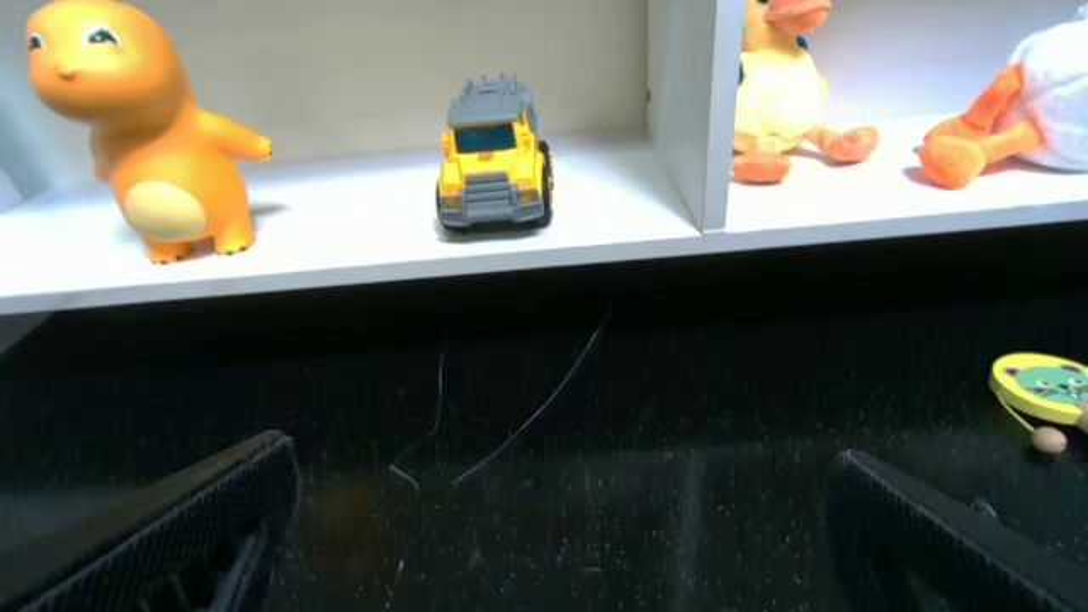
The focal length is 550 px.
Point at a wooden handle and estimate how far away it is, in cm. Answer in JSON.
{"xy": [1085, 419], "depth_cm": 28.1}
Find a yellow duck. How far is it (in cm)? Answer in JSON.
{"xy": [782, 85], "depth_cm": 34.3}
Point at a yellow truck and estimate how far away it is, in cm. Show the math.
Pixel: (495, 157)
Edge pixels: (444, 153), (548, 153)
Span in pixels = 548 − 444 = 104 px
Physical span ≈ 6.0 cm
Distance from the camera = focal length × physical span / span in pixels = 550 × 6.0 / 104 = 31.7 cm
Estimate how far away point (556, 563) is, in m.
0.248
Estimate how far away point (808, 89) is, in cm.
35.0
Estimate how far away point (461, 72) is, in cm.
43.7
